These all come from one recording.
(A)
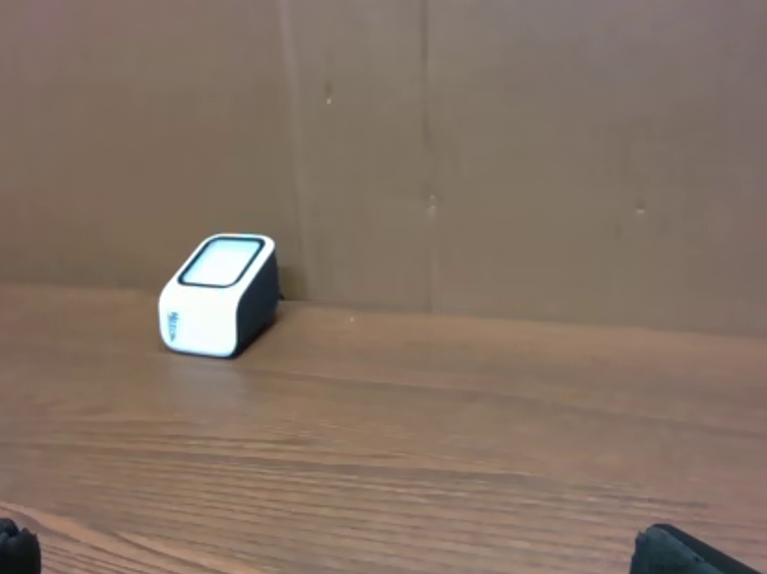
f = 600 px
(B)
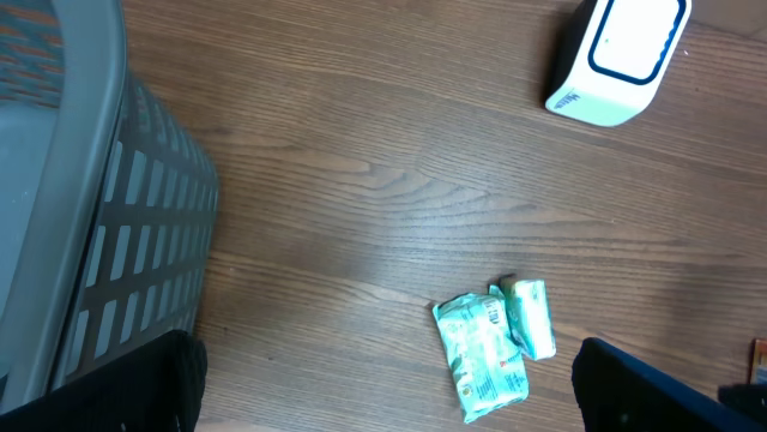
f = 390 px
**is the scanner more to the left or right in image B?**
Right

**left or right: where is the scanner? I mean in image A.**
Left

